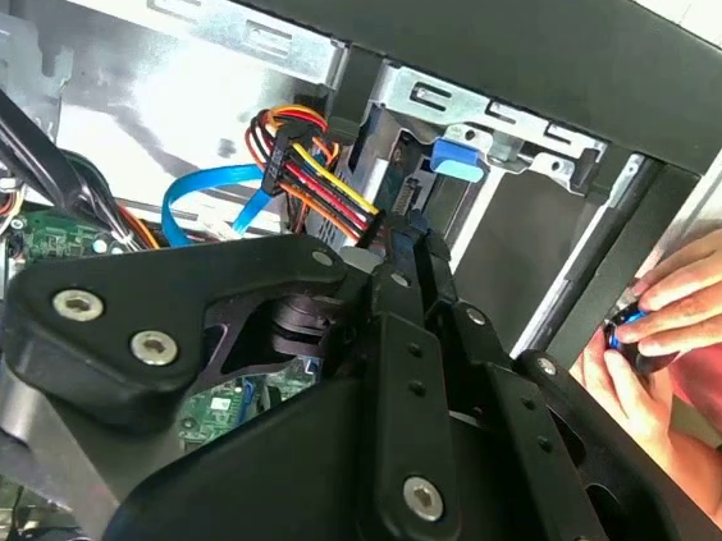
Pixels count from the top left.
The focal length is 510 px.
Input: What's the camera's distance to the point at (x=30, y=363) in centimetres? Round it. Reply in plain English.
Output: It's roughly 6 centimeters from the lens.
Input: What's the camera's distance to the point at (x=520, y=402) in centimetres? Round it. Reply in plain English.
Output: That's 9 centimeters.
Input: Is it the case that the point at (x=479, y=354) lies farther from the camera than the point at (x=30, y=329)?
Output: yes
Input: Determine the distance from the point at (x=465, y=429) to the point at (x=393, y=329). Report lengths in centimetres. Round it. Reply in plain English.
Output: Somewhere around 2 centimeters.
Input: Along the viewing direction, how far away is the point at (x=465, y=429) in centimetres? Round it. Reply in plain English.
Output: That's 9 centimeters.
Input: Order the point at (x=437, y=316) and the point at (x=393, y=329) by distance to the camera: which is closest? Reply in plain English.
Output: The point at (x=393, y=329) is the nearer one.
